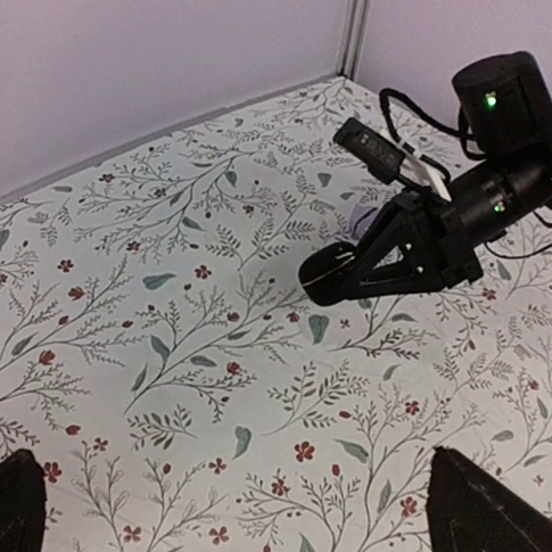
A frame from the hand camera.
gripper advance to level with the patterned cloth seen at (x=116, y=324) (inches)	10.6
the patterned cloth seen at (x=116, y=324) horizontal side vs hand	left
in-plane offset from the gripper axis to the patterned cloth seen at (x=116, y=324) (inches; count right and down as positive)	-4.3, 5.7
